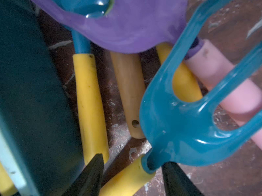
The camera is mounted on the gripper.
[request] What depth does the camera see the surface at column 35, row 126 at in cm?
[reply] 7.6 cm
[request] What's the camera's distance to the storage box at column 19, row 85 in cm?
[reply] 7.2 cm
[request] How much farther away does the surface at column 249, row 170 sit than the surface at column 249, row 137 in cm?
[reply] 3.5 cm
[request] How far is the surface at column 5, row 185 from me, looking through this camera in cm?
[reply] 12.8 cm
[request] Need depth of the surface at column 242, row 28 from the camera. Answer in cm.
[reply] 8.6 cm
